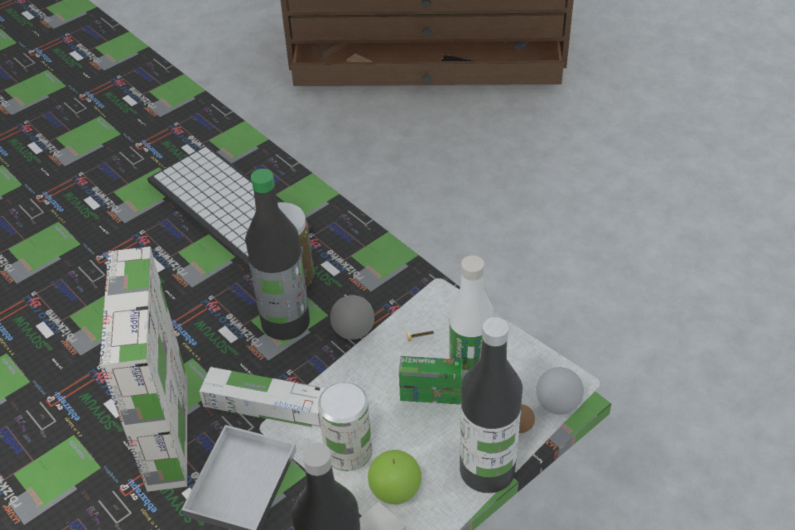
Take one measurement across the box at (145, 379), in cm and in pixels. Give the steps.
Real size ≈ 33.3 cm
Endpoints: (110, 252), (176, 487)
Apparent size = √((176 - 110)² + (487 - 252)²) = 244 px
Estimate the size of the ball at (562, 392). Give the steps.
Real size ≈ 6.6 cm
Endpoints: (543, 373), (577, 407)
Apparent size = √((577 - 543)² + (407 - 373)²) = 48 px
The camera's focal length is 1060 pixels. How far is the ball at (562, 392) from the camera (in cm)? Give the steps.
Distance = focal length · real size / apparent size = 1060 · 6.6 / 48 = 145.8 cm
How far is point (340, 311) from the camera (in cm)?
157.8
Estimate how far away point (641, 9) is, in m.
3.557
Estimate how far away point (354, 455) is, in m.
1.427
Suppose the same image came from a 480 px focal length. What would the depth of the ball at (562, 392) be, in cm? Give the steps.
Distance = focal length · real size / apparent size = 480 · 6.6 / 48 = 66.0 cm
